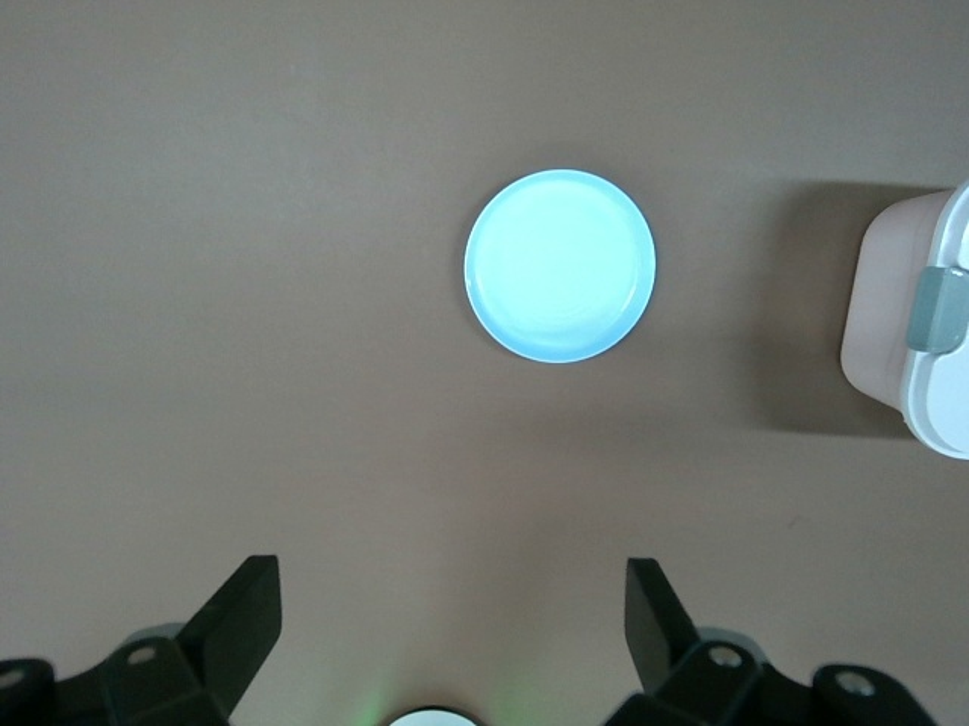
(1) Quick check: width of the blue plate at x=560, y=257 (millimeters)? Roughly is fine.
Solution: 184 millimeters.
